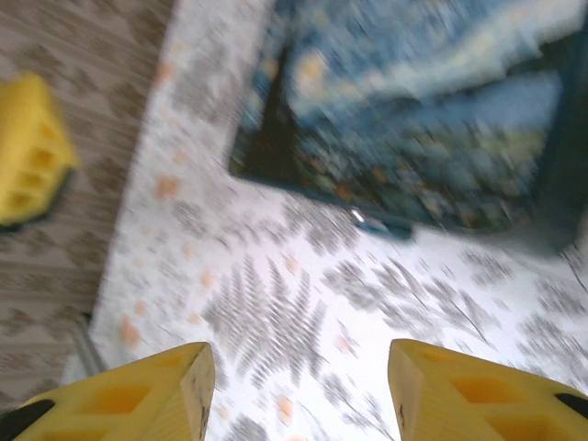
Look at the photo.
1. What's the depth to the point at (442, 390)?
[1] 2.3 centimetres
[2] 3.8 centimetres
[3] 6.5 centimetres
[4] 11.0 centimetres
[3]
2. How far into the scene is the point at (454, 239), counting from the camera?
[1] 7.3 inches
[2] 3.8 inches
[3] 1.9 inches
[1]
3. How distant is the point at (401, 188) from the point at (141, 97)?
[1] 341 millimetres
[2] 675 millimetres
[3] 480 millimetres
[2]
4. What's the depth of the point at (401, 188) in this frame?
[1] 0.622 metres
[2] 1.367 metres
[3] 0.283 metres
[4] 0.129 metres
[4]
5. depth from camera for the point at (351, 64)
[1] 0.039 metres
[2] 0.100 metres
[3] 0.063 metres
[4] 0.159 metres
[4]
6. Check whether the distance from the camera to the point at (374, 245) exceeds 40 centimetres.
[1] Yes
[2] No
[2]
